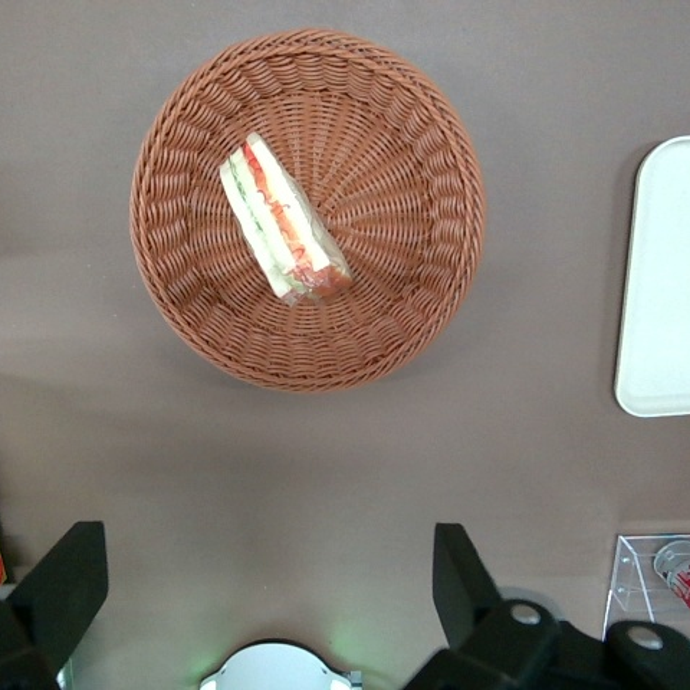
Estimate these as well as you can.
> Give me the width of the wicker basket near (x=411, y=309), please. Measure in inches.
11.4 in
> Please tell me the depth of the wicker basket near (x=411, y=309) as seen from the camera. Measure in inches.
About 19.9 in from the camera.
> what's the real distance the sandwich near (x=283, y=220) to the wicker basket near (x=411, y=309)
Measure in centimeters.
Roughly 15.6 cm in a straight line.
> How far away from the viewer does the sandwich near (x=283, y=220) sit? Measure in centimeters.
Close to 41.4 cm.
